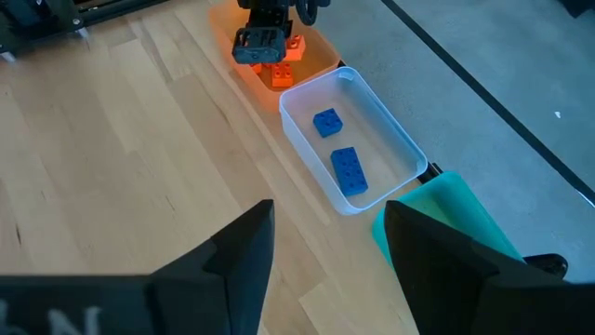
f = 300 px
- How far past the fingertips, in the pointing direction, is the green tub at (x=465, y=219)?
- Approximately 26.0 cm.
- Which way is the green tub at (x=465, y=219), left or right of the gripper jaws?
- Confirmed: right.
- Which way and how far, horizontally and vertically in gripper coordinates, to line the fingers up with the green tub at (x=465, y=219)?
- You'd move 21.7 cm right and 15.3 cm down.
